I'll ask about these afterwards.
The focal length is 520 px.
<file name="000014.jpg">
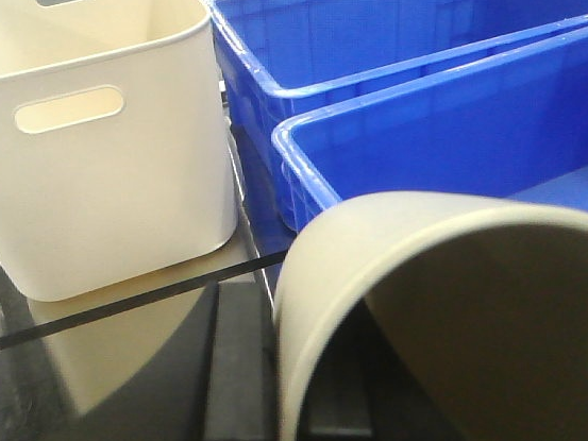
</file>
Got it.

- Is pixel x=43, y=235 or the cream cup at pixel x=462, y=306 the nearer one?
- The cream cup at pixel x=462, y=306
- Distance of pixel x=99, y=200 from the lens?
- Around 45 centimetres
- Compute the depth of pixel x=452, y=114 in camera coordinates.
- Around 44 centimetres
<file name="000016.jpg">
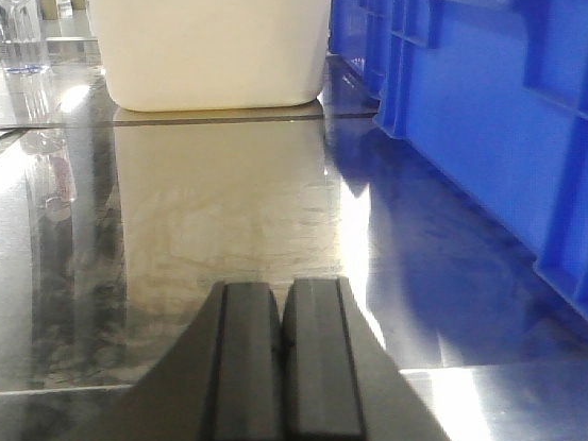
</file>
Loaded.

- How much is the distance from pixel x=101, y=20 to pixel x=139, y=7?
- Around 4 centimetres
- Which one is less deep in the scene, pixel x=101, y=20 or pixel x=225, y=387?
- Pixel x=225, y=387
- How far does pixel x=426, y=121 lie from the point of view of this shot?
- Around 39 centimetres
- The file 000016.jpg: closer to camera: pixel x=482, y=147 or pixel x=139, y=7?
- Pixel x=482, y=147
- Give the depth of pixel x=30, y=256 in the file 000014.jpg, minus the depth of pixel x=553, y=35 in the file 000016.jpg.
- 22 centimetres
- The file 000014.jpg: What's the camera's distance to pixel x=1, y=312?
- Around 51 centimetres
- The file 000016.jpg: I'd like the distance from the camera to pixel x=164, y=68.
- Around 49 centimetres
